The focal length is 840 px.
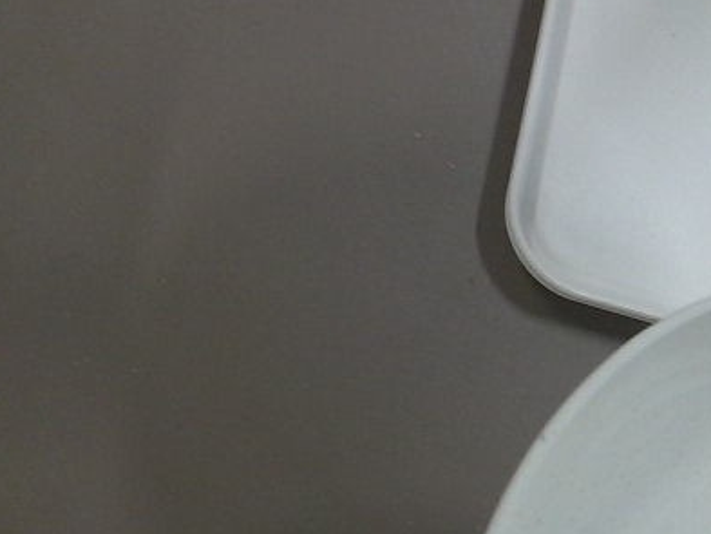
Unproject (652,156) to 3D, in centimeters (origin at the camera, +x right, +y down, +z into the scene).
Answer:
(11.9, -4.4, 33.7)

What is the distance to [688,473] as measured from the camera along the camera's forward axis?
18.2 cm

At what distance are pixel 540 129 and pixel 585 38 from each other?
47 millimetres

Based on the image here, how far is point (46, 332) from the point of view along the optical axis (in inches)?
10.64

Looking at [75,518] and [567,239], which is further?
[567,239]

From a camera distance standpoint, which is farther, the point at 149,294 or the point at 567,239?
the point at 567,239

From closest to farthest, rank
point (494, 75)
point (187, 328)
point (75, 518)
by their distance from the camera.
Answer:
point (75, 518) → point (187, 328) → point (494, 75)

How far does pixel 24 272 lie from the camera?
0.274m

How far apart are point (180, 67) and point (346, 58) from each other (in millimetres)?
61

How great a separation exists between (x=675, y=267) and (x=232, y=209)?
172mm

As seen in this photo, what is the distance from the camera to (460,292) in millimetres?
305

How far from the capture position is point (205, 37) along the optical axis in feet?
1.017

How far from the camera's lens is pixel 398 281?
301 mm

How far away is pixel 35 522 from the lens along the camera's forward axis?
0.254 meters

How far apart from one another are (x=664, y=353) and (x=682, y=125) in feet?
0.642

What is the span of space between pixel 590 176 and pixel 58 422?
212 millimetres

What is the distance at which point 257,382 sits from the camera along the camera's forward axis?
0.280 metres

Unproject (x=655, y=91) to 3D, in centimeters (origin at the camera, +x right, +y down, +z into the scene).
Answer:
(12.3, -7.2, 34.6)

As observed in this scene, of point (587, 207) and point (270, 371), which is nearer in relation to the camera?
point (270, 371)

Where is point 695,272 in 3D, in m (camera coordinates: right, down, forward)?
(0.134, 0.002, 0.327)

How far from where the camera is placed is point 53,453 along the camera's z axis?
26.1 cm

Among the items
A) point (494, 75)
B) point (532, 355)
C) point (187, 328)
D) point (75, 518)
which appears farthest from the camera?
point (494, 75)

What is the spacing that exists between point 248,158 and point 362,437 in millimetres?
105
